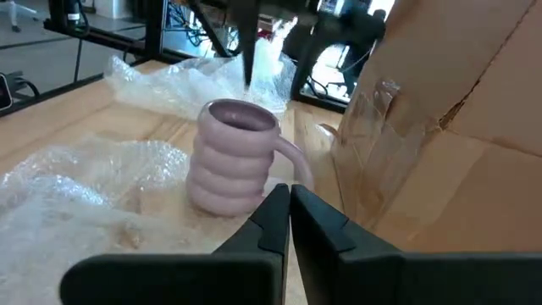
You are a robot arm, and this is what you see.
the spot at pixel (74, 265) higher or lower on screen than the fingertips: lower
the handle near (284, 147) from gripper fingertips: 15.2 centimetres
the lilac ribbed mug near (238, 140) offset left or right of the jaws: 3.9 centimetres to the left
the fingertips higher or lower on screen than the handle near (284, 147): lower
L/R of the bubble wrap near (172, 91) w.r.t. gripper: left
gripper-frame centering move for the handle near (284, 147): 0.2 centimetres to the right, then 3.0 centimetres down
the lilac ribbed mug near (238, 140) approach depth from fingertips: 12.8 centimetres
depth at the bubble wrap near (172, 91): 46.9 centimetres
